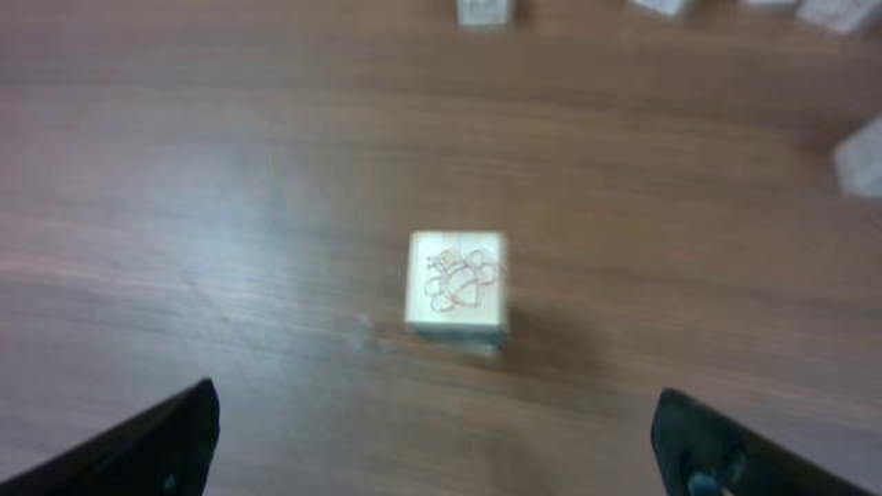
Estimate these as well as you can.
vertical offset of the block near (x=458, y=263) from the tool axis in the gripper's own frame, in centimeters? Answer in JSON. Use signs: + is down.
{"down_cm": -0.6}
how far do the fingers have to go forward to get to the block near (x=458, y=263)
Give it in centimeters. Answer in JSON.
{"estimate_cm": 5.8}
